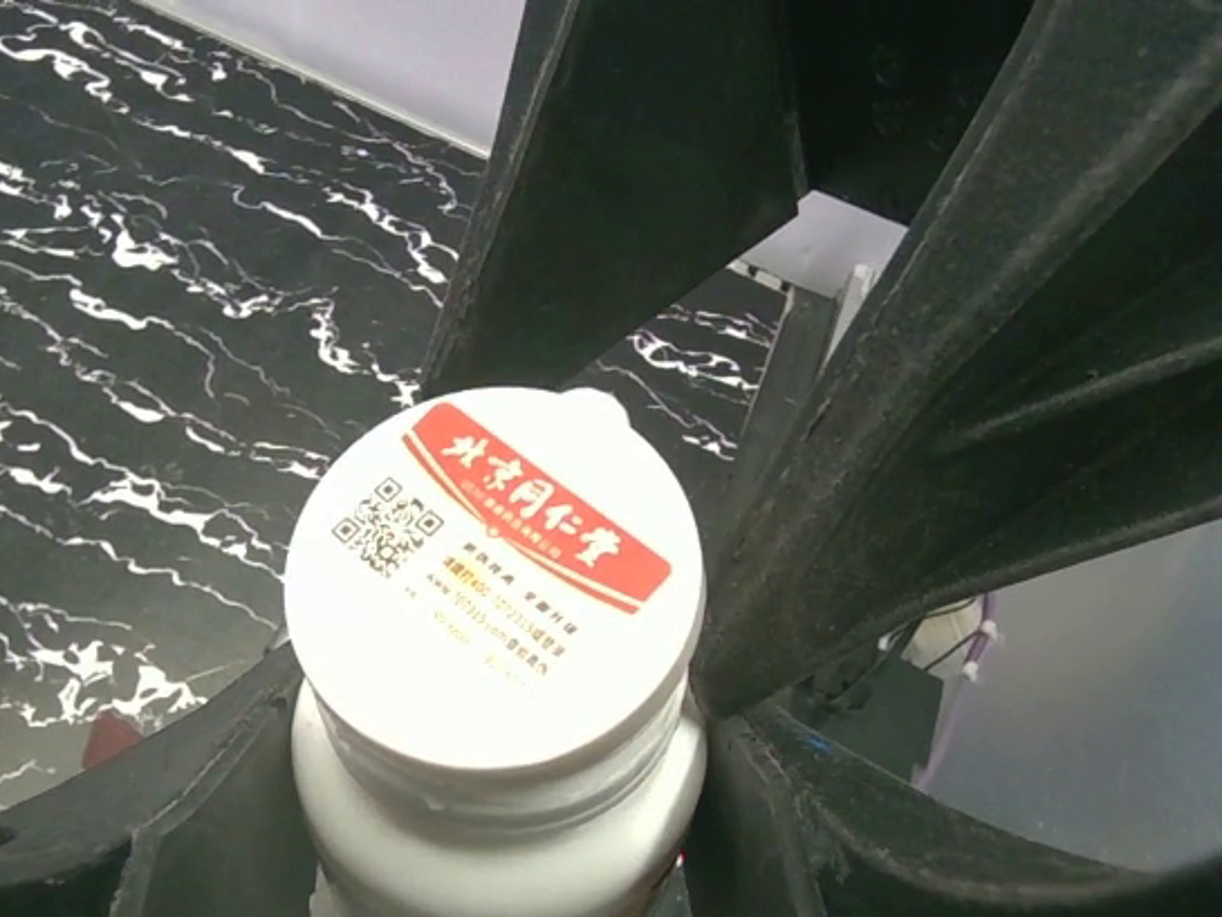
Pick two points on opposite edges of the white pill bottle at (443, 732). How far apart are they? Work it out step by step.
Real span ≈ 4.7 cm
Endpoints: (294, 735), (702, 729)
Apparent span = sqrt((702 - 294)^2 + (735 - 729)^2) = 408 px
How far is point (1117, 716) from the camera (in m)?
0.613
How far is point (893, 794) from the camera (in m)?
0.088
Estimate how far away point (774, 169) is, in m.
0.157
